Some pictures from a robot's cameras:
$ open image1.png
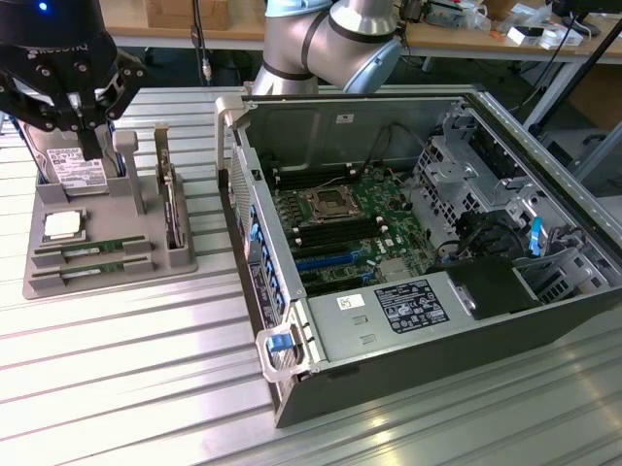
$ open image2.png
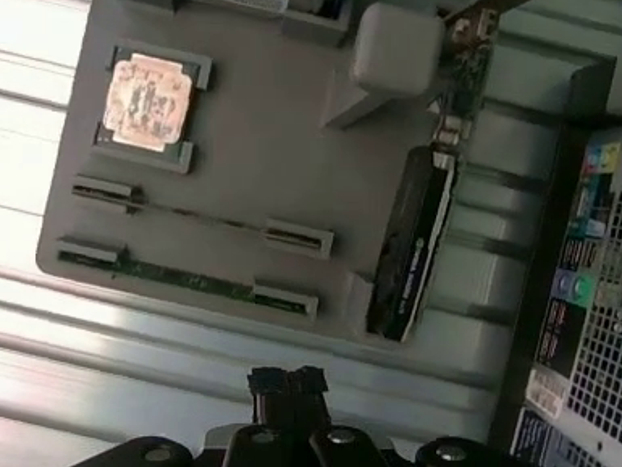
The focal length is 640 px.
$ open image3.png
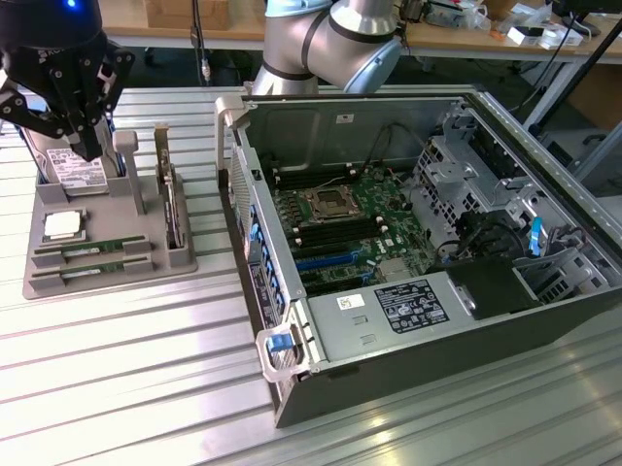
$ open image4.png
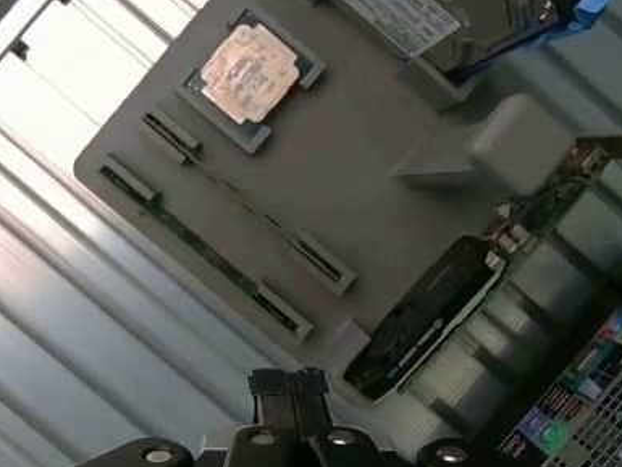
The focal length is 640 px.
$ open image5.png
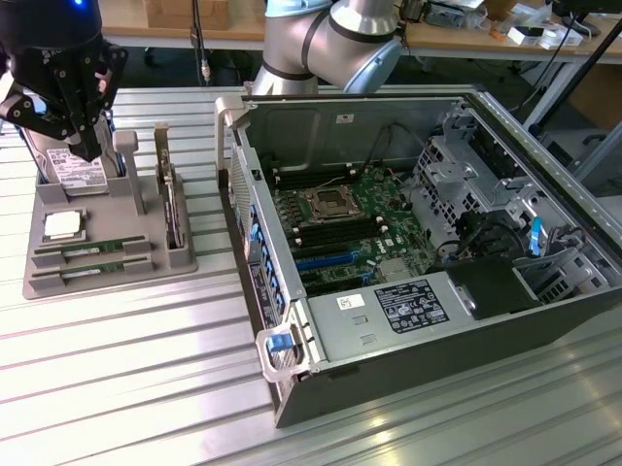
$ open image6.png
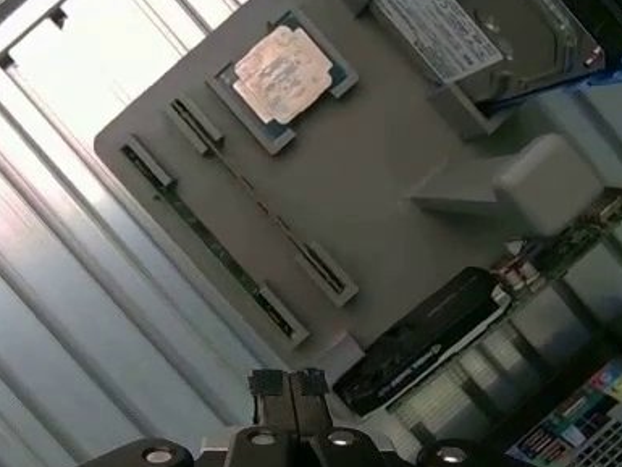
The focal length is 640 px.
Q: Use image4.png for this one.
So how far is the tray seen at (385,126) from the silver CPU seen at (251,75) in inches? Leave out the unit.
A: 3.2
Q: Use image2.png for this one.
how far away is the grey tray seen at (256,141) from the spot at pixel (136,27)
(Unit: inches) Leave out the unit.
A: 3.6
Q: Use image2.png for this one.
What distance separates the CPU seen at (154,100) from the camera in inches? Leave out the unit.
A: 13.2
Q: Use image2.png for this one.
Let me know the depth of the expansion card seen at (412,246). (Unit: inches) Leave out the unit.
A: 11.6
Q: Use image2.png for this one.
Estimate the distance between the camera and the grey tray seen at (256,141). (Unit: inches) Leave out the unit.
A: 13.9
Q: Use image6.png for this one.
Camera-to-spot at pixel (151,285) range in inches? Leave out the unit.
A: 14.3
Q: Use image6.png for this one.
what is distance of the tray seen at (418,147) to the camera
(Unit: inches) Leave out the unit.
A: 14.4
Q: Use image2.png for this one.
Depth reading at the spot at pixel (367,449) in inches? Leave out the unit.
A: 4.2
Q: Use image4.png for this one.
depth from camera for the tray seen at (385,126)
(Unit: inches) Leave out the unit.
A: 14.3
